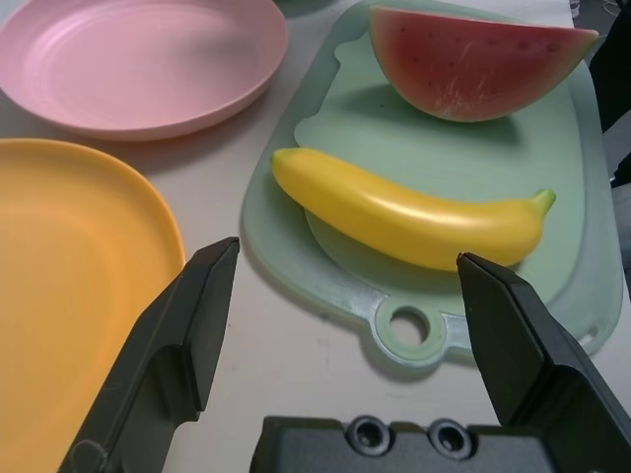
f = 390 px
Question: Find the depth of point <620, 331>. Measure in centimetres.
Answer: 19.9cm.

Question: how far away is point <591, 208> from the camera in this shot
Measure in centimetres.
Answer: 24.7cm.

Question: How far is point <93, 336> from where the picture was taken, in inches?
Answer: 7.3in.

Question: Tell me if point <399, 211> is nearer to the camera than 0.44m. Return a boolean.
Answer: True

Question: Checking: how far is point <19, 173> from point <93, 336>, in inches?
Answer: 4.5in.

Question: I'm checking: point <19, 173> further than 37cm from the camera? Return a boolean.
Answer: False

